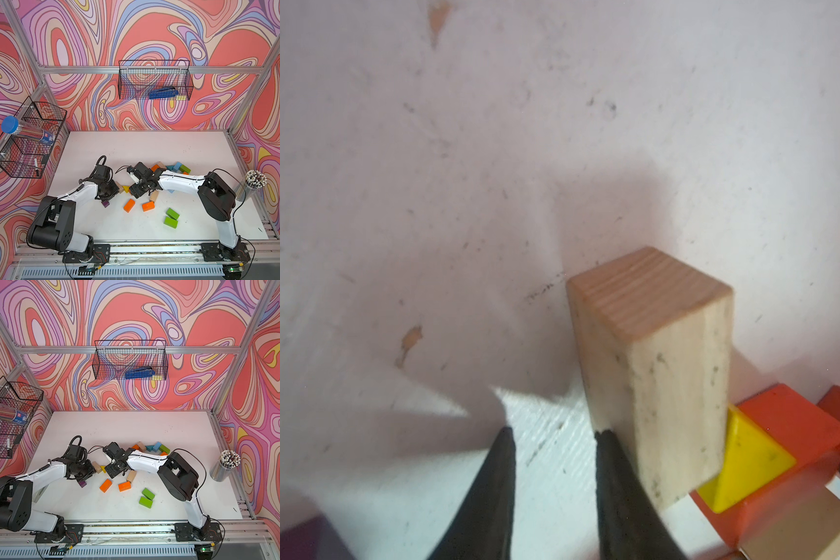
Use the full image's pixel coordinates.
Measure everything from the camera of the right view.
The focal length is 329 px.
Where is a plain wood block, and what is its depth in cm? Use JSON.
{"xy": [655, 379], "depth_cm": 7.1}
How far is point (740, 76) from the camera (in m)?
0.086
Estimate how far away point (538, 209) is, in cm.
7.8
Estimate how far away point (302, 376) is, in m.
0.070
